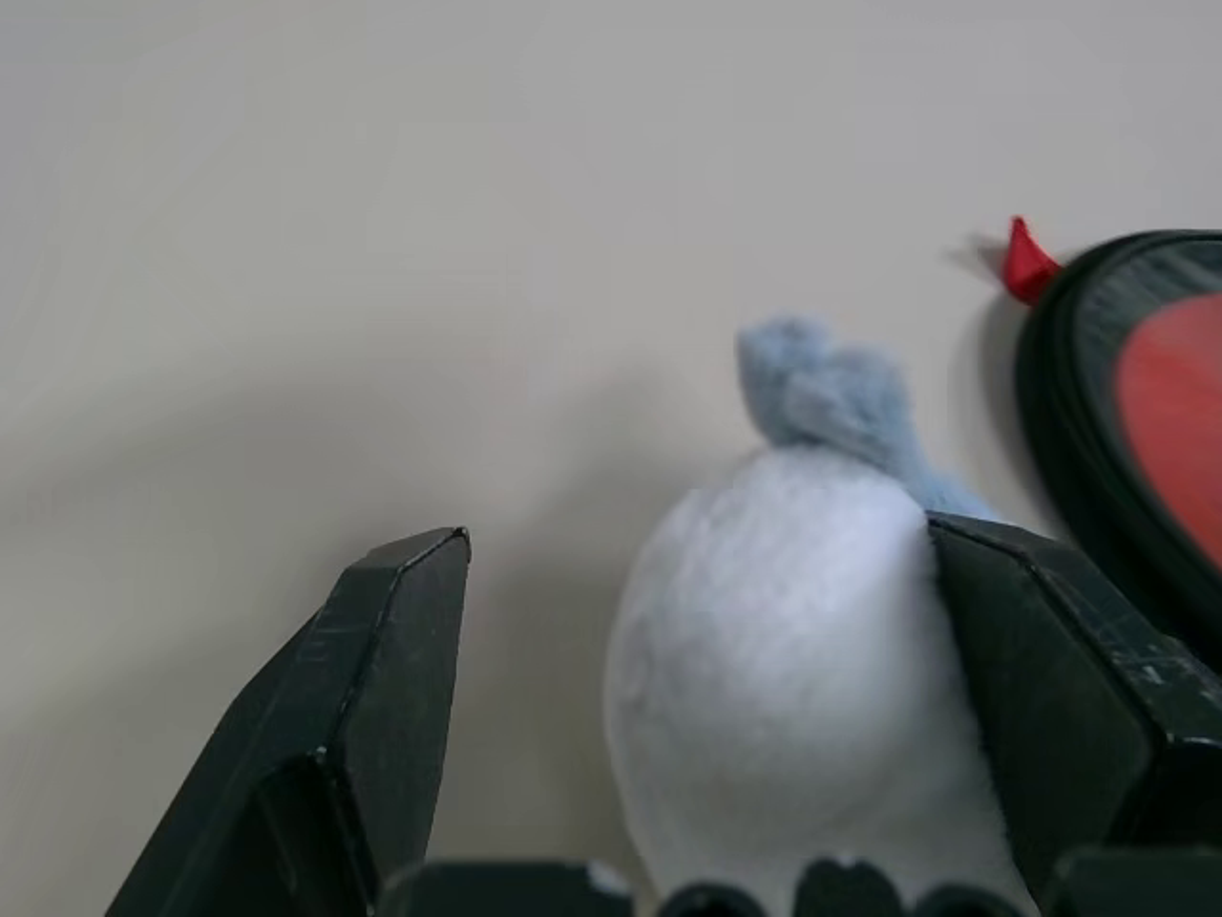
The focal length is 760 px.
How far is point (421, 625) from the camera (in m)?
0.081
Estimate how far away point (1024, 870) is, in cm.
7.5
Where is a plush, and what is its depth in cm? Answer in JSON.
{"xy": [791, 725], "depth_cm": 8.1}
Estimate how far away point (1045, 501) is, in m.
0.175
